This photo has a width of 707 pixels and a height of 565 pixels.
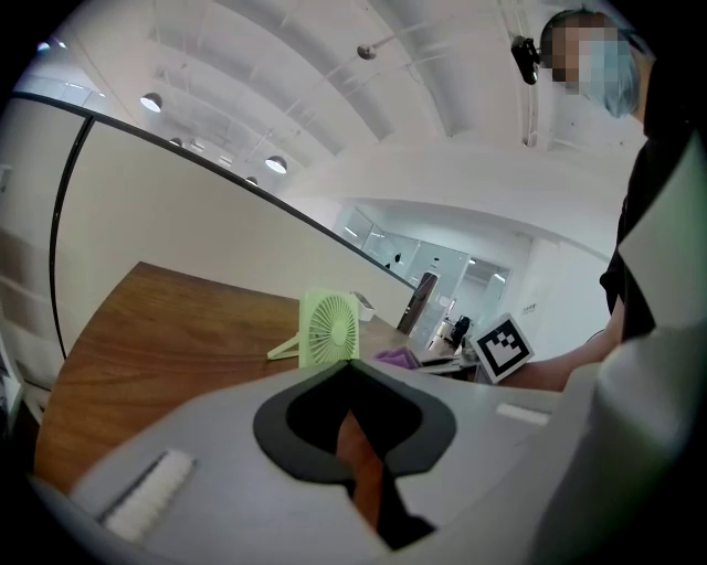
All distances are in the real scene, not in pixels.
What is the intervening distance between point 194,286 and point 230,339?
18.9 cm

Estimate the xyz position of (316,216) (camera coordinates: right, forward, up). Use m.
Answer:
(-0.805, 3.828, 1.526)

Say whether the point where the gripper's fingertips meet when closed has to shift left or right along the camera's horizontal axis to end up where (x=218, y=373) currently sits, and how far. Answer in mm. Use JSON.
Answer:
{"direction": "left", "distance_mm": 170}

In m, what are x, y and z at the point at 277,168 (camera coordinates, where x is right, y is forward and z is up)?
(-1.543, 3.018, 2.402)

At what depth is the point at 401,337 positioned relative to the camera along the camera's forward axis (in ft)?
2.422

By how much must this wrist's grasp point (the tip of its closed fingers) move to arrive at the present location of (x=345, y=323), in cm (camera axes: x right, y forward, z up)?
(-1.6, 15.1, -1.7)

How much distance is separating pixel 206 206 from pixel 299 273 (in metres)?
0.337

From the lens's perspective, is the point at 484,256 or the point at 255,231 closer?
the point at 255,231

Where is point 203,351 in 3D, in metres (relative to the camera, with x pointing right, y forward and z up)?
(-0.198, 0.172, -0.097)

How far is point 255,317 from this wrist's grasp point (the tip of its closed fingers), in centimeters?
30.9

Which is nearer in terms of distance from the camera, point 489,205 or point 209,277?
point 209,277

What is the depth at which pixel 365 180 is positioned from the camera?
292.6cm

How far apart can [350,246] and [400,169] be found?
102.40 inches

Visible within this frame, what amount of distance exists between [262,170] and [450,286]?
6310mm

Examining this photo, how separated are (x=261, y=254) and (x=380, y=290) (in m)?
0.687

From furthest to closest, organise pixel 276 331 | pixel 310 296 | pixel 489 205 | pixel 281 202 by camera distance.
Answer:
pixel 489 205
pixel 281 202
pixel 276 331
pixel 310 296

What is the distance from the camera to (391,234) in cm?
457.8

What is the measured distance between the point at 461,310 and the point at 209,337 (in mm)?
4508

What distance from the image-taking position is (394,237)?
14.713ft

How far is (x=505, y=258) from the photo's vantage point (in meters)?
2.568

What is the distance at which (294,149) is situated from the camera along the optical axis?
3680 mm

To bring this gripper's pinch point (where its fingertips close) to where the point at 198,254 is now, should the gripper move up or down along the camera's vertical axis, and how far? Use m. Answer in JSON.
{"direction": "up", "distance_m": 0.117}

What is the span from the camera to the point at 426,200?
204.7cm

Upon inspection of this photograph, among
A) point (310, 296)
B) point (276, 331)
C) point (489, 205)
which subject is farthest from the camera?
point (489, 205)

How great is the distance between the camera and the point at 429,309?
3.573 meters

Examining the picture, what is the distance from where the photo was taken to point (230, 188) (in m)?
0.323

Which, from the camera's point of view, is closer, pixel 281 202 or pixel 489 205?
pixel 281 202
